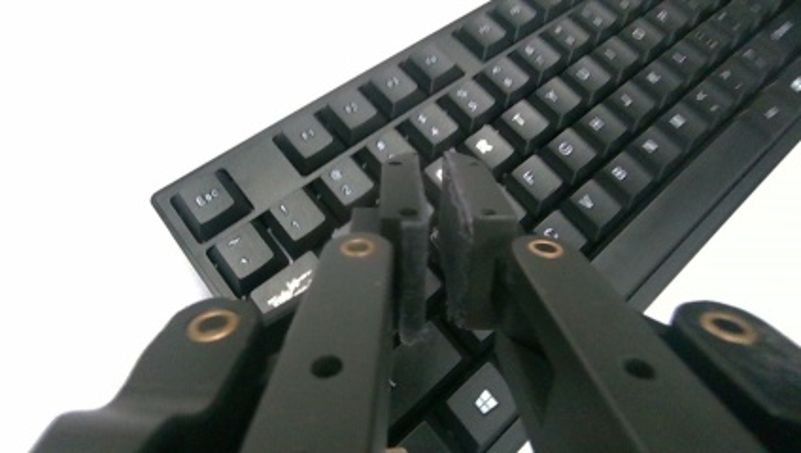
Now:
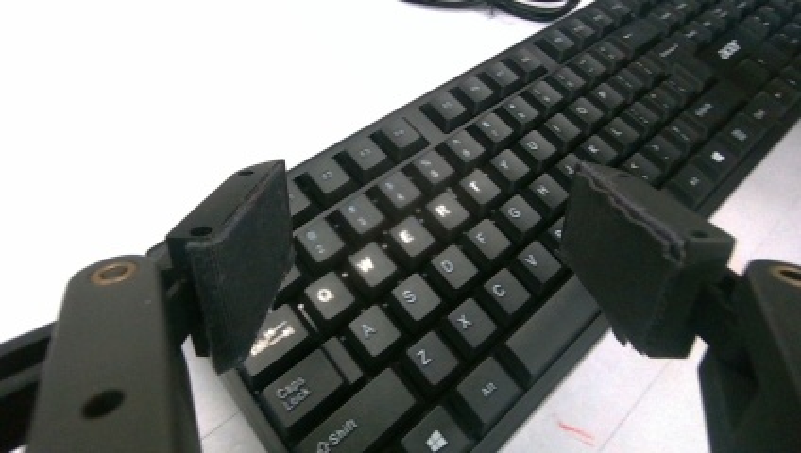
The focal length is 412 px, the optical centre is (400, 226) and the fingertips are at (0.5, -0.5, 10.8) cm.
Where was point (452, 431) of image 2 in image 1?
[502, 389]
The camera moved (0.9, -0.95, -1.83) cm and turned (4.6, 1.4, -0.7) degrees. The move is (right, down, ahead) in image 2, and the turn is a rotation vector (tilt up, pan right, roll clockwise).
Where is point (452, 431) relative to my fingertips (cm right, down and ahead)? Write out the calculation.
Match in image 1: (502, 389)
Lens distortion: small
Without the rotation = (502, 389) rotated by (-4.6, -1.4, 0.7) degrees = (493, 429)
Disparity in x = 493 − 452 = 41 px
Pixels from centre = 493 − 400 = 93 px
Depth = (focal length × move right − pixels from centre × move ahead) / disparity = (412 × 0.9 − 93 × (-1.83)) / 41 = (370.8 − (-170.19)) / 41 = 540.99 / 41 = 13.2 cm
Right of the camera = (x − centre x) × depth / focal length = (452 − 400) × 13.2 / 412 = 1.7 cm
Down from the camera = (y − centre y) × depth / focal length = (431 − 226) × 13.2 / 412 = 6.6 cm
Offset = (right, down, depth) − fingertips = (1.7, 6.6, 13.2) − (0.5, -0.5, 10.8) = (1.2, 7.1, 2.4) cm
Would the fingertips close on that exact spot? no
